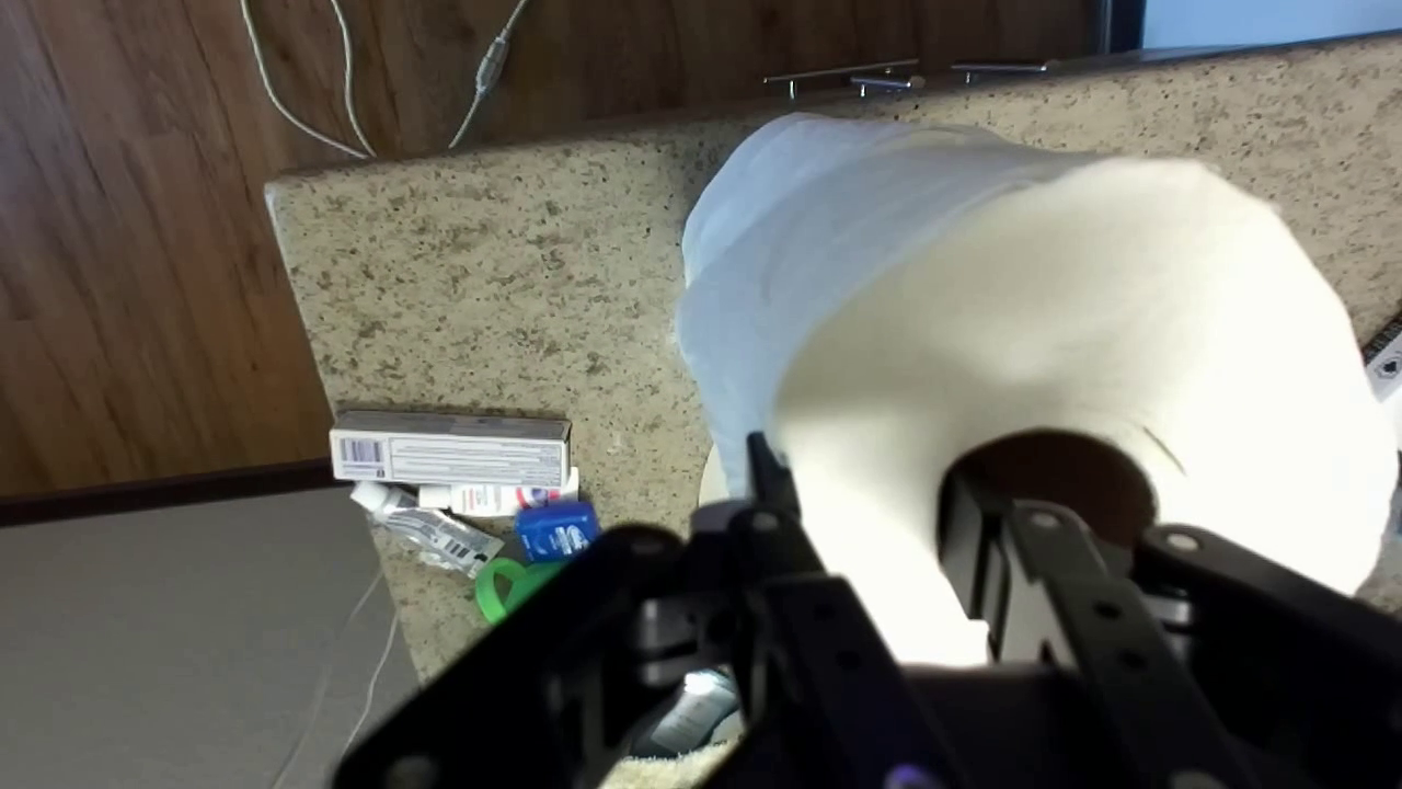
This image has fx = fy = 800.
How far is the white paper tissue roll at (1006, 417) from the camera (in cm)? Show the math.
Actual size ≈ 10.4 cm
Endpoints: (787, 458), (1357, 352)
Size in pixels = √((1357 - 787)² + (458 - 352)²) = 580 px
Distance = focal length · actual size / size in pixels = 800 · 10.4 / 580 = 14.3 cm
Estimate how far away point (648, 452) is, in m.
0.532
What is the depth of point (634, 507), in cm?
54.9
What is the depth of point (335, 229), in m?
0.473
